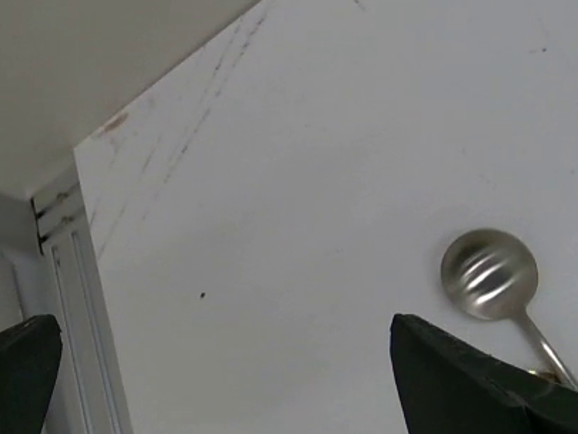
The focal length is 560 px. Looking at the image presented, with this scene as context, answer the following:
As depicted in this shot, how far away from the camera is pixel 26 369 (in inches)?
4.80

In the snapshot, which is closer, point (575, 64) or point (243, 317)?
point (575, 64)

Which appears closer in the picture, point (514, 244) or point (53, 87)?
point (514, 244)

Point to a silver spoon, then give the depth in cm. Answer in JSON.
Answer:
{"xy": [487, 273], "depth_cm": 31.2}

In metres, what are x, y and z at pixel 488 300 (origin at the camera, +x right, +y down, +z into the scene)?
(0.109, 0.046, 0.312)

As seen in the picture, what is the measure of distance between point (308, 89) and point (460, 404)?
355 mm

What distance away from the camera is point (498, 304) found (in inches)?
12.29

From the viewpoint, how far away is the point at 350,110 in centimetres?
41.1

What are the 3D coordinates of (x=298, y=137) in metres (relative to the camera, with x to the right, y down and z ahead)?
(0.006, -0.058, 0.424)

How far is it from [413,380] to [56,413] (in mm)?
494

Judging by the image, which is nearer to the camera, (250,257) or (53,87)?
(250,257)

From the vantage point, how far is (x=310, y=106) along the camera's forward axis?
42.8 cm

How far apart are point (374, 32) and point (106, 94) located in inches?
9.51

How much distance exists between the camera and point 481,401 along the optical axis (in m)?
0.094

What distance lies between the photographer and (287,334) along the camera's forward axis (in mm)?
377

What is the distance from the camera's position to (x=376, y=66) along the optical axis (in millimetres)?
412

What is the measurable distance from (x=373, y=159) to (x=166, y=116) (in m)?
0.204

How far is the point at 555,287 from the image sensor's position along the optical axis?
1.028 feet
